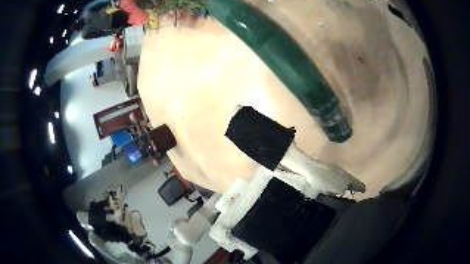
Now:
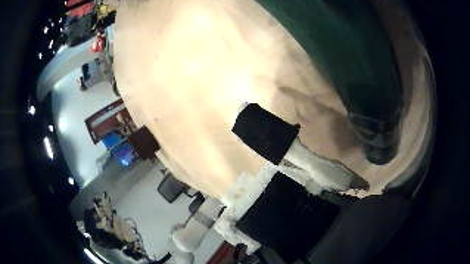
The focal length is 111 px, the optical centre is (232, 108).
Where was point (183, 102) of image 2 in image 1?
[214, 104]
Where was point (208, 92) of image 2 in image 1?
[234, 99]
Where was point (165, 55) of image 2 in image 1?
[206, 73]
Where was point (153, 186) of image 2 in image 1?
[154, 188]
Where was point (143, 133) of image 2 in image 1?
[163, 130]
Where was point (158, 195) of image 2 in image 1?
[158, 197]
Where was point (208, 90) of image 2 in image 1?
[234, 98]
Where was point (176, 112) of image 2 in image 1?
[206, 112]
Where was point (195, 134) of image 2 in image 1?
[218, 128]
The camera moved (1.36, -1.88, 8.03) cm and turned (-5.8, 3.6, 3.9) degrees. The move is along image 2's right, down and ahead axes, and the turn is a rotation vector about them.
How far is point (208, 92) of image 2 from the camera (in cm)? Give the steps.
Same point in image 1: (234, 99)
Lens distortion: small
Without the rotation = (234, 99) rotated by (5.8, -3.6, -3.9) degrees = (226, 88)
Disparity in x = 226 − 208 = 18 px
Pixels from centre = 226 − 232 = -6 px
Depth = (focal length × move right − pixels from centre × move ahead) ÷ disparity = (111 × 1.36 − (-6) × 8.03) ÷ 18 = (150.96 − (-48.18)) ÷ 18 = 199.14 ÷ 18 = 11.1 cm
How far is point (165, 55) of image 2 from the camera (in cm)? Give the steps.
Same point in image 1: (206, 73)
Lens distortion: too large to triangulate
Estimated depth ≈ 11.7 cm
